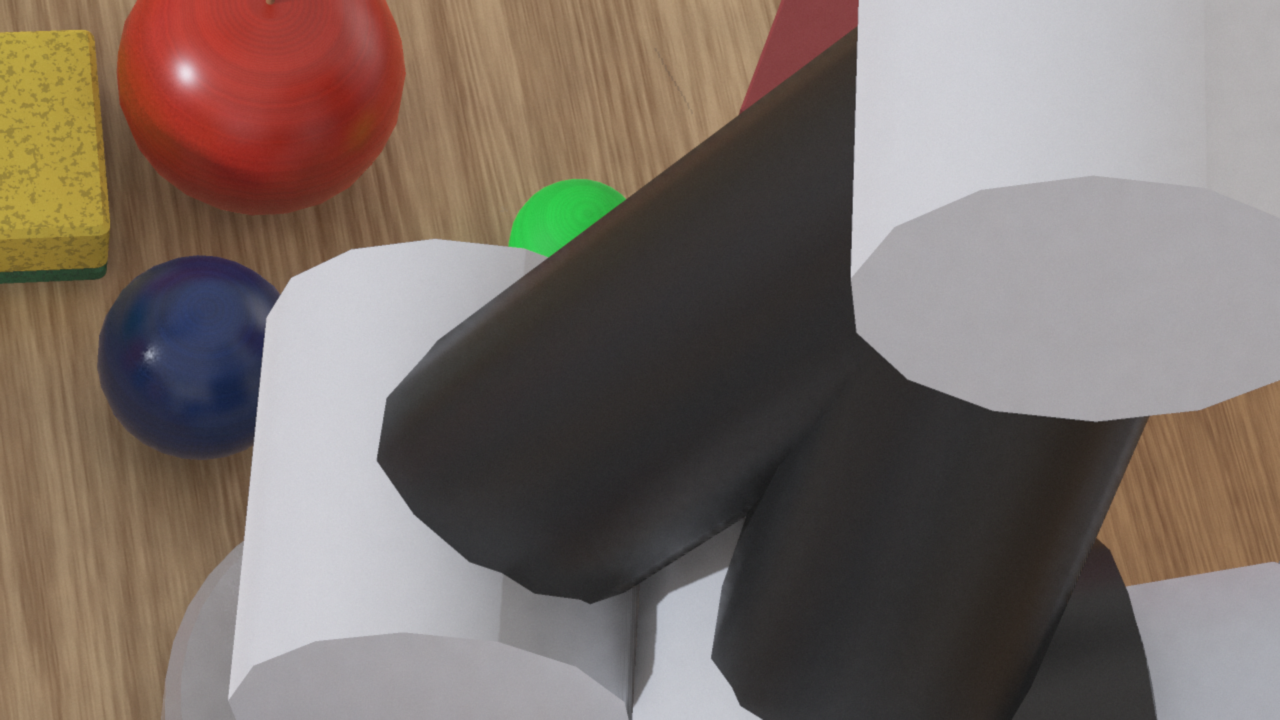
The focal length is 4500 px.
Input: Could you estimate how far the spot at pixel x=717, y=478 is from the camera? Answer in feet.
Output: 3.3
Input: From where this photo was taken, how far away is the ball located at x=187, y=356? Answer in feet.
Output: 4.0
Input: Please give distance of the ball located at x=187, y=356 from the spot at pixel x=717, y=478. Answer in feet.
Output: 0.9
